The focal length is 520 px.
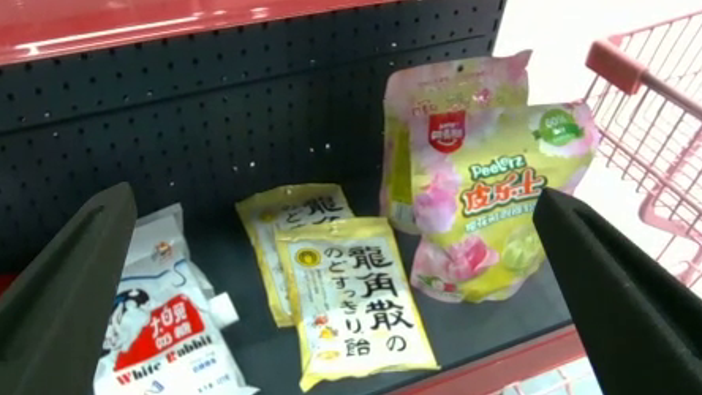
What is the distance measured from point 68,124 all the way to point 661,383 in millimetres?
533

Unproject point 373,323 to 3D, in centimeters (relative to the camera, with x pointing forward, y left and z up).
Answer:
(50.6, -2.1, -12.3)

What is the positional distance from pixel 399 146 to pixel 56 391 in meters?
0.471

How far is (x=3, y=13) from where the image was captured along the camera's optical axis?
142 mm

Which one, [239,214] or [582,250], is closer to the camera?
[582,250]

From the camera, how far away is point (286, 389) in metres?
0.469

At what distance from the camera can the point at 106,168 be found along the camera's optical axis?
536 mm

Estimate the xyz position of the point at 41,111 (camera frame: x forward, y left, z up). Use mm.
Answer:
(474, 297, 83)

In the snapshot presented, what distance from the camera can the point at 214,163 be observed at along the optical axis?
59.1 cm

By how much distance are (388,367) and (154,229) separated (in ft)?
0.903

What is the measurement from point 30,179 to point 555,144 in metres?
0.514

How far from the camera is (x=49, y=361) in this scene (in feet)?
0.251

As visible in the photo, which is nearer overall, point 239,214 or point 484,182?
point 484,182

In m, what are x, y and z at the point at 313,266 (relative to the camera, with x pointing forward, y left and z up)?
(0.544, 0.041, -0.073)

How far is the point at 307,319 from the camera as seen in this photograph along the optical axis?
499mm

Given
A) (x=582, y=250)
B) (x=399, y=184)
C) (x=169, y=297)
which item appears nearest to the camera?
(x=582, y=250)

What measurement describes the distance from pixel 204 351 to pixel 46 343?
1.339 ft

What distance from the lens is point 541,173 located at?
0.497 m

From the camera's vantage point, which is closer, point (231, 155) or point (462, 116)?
point (462, 116)

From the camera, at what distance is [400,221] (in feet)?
1.994

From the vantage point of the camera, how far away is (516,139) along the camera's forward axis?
0.489 m

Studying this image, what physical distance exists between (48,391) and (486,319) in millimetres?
516

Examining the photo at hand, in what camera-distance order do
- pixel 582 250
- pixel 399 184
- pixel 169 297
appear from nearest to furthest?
pixel 582 250
pixel 169 297
pixel 399 184
